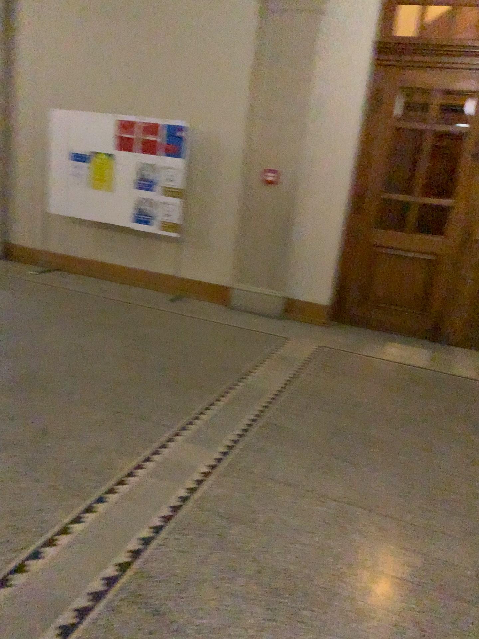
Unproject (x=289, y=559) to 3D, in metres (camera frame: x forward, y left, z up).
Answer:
(2.09, -0.20, -0.97)

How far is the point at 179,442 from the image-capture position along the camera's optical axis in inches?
115

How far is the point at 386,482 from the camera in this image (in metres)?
2.77

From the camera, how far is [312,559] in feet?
6.90

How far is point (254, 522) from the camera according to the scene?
2.30 metres

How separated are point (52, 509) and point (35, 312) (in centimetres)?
300

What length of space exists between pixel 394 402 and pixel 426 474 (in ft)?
3.27

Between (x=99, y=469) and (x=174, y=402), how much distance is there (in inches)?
36.2

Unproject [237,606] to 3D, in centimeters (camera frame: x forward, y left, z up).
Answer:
(183, 1, -102)

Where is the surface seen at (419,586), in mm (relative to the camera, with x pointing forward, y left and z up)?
(2027, -692, -1051)

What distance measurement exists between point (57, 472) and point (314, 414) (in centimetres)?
167

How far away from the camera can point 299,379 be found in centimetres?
405

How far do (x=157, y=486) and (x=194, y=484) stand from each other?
183 millimetres

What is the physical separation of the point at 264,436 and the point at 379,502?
0.77 metres

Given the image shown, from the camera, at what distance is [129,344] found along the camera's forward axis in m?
4.37

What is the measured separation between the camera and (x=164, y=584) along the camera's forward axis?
6.23 ft

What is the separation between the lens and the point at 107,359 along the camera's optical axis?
3.98 meters

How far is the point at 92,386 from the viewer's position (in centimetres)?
347
